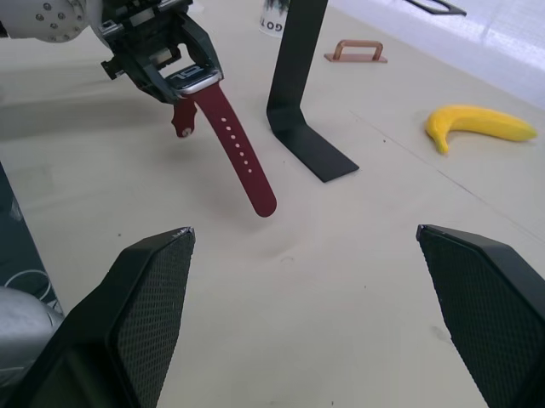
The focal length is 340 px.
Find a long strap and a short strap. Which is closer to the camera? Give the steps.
Long strap: pixel (235, 146), depth ~ 25.5 cm
Short strap: pixel (181, 119), depth ~ 32.2 cm
Compare the depths: 25.5 < 32.2
Closer to the camera: long strap
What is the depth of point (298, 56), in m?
0.362
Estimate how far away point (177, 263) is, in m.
0.088
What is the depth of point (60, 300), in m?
0.214
